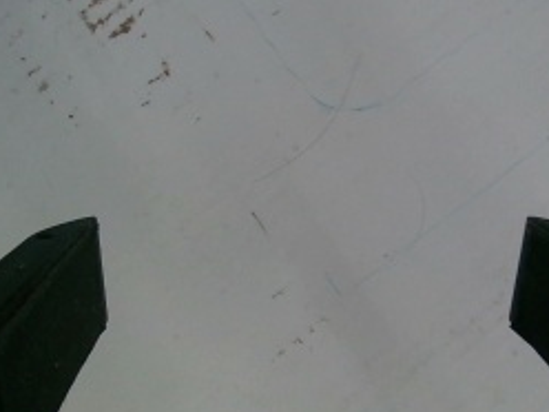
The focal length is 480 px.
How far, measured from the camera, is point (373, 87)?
270mm

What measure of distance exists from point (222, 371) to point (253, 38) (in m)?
0.183

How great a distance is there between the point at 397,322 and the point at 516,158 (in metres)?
0.113

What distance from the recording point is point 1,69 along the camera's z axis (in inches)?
10.31

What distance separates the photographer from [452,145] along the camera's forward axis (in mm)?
270

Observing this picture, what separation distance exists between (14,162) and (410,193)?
218mm

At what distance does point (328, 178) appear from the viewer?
0.266 metres

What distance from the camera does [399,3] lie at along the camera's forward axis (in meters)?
0.273

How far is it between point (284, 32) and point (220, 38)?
0.036 meters

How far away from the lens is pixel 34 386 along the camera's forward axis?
0.225 feet

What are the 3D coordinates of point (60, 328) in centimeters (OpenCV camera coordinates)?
(-3.4, 2.0, 7.6)

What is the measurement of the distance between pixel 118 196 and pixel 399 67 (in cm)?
17.1

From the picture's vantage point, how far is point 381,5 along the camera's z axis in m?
0.272

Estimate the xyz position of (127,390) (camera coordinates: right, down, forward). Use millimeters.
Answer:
(-79, 100, 256)

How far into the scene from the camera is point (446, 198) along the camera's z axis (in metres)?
0.268

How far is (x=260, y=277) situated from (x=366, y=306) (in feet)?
0.197

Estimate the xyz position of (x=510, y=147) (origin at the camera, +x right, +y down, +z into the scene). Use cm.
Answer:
(13.1, -3.3, 27.1)

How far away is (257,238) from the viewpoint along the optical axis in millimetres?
263
